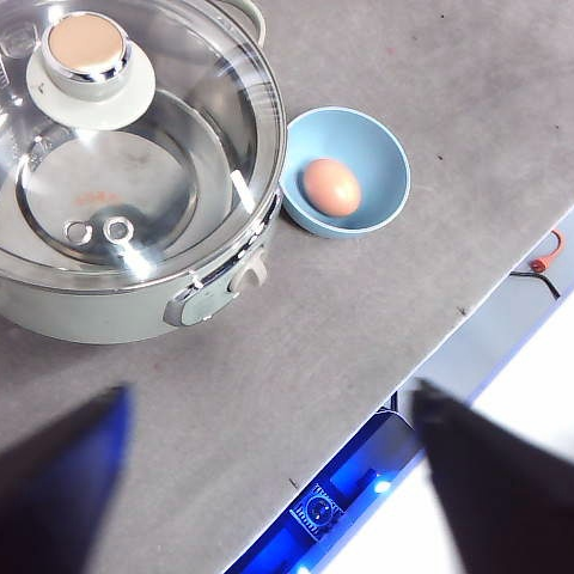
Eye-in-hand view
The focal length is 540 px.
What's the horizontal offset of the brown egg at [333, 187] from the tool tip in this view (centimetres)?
5.5 cm to the right
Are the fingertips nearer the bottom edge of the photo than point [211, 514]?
no
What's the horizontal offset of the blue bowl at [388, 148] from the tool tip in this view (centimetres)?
10.2 cm to the right
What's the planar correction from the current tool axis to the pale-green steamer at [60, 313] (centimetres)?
13.0 cm to the left; 6.1 cm down
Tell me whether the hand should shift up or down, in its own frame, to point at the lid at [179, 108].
up
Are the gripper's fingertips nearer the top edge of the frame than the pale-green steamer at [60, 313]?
no
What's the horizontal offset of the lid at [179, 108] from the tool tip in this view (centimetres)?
7.6 cm to the left
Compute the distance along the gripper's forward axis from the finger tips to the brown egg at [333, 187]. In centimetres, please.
around 36.6 cm
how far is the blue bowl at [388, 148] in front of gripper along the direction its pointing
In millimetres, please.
around 371 mm
